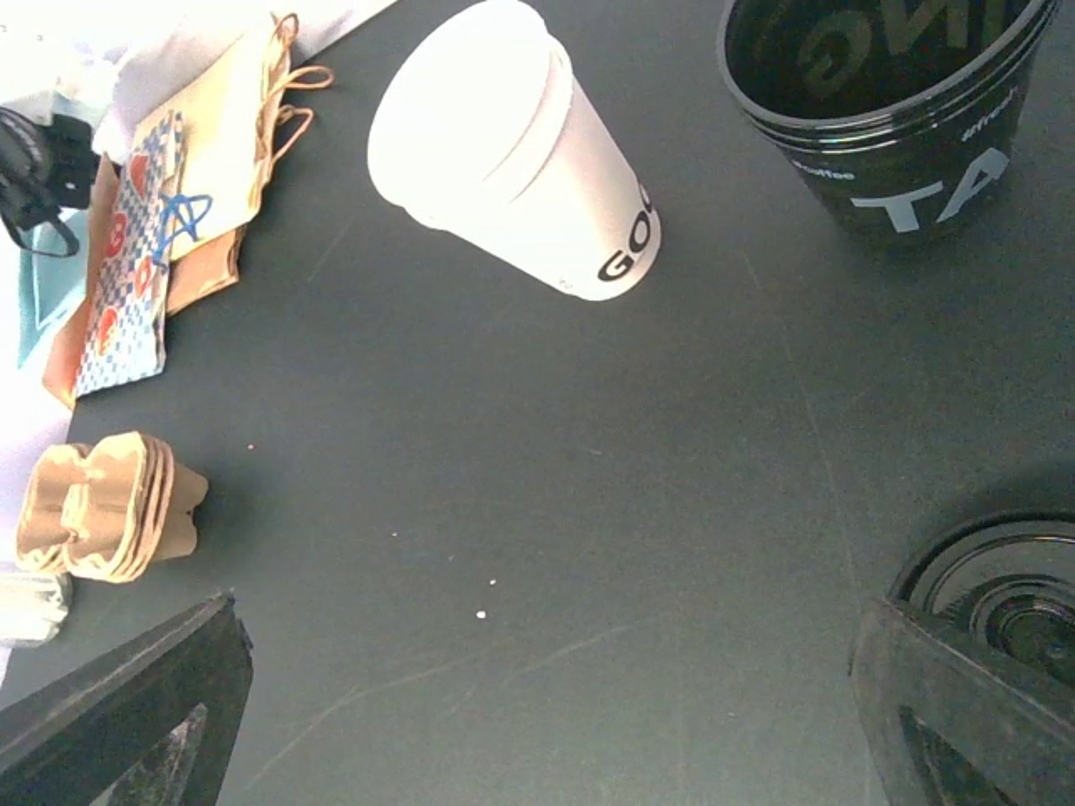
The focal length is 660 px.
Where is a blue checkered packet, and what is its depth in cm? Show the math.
Location: (125, 336)
Endpoints: (118, 384), (171, 112)
Size in pixels = sqrt((171 - 118)^2 + (384 - 112)^2) = 277 px
Actual size ≈ 28.8 cm
Depth = focal length * actual size / size in pixels = 660 * 28.8 / 277 = 68.6 cm
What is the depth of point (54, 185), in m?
0.48
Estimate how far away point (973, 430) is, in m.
0.23
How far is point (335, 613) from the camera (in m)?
0.40
